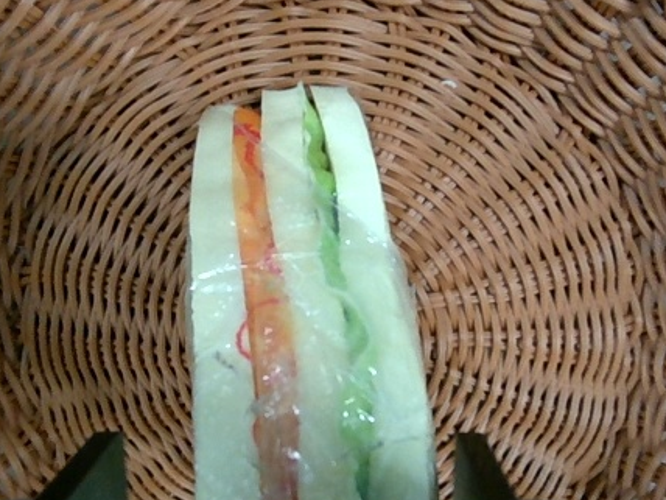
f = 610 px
**What is the true 3D distance from pixel (596, 306) to pixel (494, 220)?
[A] 4.5 centimetres [B] 2.5 centimetres [C] 8.2 centimetres**
A

**the depth at pixel (224, 84)?
[A] 19.7 centimetres [B] 43.0 centimetres [C] 4.1 centimetres [D] 9.0 centimetres**
A

**What distance is pixel (494, 220) from the camera at?
[A] 38.2 centimetres [B] 10.0 centimetres [C] 5.1 centimetres [D] 19.5 centimetres**
D

**What's the distance to pixel (361, 103) from the camera position?
[A] 10.4 centimetres [B] 19.2 centimetres**
B

